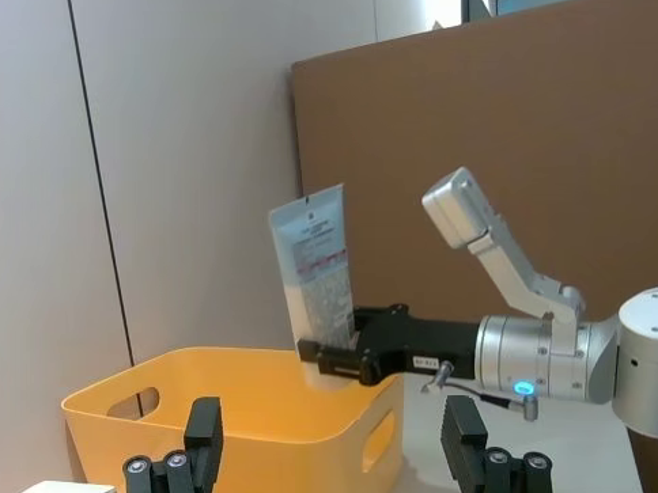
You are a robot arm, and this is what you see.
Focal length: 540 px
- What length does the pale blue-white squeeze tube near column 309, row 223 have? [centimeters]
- Looks like 11.8 centimeters.
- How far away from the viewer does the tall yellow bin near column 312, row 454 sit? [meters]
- 0.381 meters or so.
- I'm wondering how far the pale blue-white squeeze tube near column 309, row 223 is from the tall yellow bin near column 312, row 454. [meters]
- About 0.175 meters apart.
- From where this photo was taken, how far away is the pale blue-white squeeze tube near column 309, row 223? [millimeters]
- 420 millimeters, roughly.
